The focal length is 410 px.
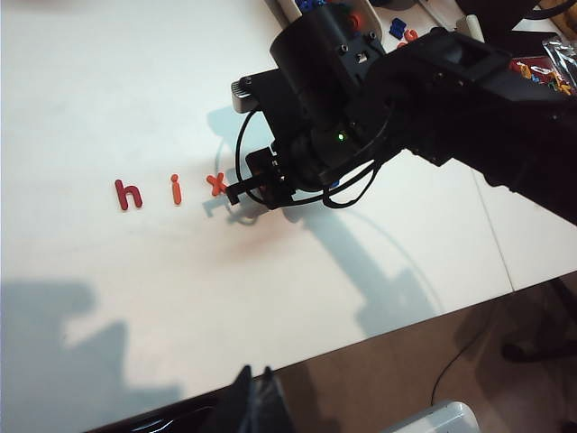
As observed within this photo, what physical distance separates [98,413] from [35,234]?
17.2 cm

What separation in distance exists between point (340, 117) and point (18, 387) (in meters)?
0.346

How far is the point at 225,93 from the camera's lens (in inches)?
19.81

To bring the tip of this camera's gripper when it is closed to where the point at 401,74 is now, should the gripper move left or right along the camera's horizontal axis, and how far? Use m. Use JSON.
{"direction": "right", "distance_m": 0.070}

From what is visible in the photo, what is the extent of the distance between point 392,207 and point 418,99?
0.331 m

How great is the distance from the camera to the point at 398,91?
240 millimetres

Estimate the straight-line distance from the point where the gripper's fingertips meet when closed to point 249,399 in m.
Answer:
0.006

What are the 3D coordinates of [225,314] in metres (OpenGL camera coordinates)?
(-0.074, -0.102, -0.430)

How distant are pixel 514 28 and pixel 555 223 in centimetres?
38.4

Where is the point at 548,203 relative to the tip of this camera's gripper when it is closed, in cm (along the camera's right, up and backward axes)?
(14.1, 4.5, -12.0)

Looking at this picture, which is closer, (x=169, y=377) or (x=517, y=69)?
(x=169, y=377)

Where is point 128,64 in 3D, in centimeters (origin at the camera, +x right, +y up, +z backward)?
(-18.9, 17.3, -46.4)

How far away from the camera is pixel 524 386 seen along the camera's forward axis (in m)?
1.554

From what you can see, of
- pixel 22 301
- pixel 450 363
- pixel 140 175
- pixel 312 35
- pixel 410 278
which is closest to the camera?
pixel 312 35

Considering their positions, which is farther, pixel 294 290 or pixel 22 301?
pixel 294 290

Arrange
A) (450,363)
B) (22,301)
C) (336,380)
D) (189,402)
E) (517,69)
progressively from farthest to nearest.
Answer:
(450,363), (336,380), (517,69), (189,402), (22,301)

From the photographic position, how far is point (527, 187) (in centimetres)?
21.9

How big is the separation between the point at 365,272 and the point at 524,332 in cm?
143.8

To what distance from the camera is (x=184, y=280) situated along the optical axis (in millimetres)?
423

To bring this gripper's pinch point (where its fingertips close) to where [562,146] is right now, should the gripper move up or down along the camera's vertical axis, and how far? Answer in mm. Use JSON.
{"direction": "up", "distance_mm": 73}

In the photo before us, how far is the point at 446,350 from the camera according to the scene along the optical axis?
1.463 meters

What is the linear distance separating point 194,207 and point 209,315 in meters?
0.116

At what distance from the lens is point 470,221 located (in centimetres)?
60.7

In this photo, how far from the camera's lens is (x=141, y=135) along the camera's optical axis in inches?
17.62

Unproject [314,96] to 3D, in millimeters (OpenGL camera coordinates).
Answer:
(13, 87, -294)

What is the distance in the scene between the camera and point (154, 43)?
48.4 cm

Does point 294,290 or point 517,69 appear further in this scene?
point 517,69
